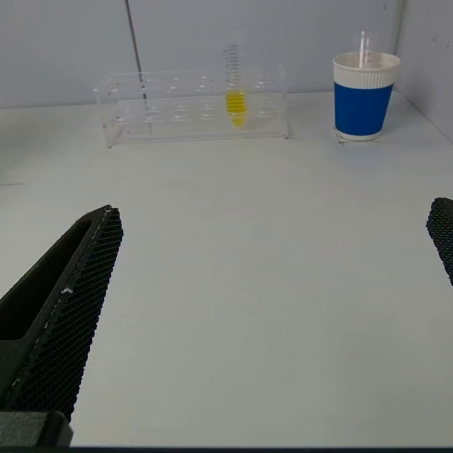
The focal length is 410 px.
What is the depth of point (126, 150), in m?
0.52
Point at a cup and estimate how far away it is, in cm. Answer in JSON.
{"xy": [364, 76], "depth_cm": 45.5}
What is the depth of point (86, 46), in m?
0.62
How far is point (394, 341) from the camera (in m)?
0.27
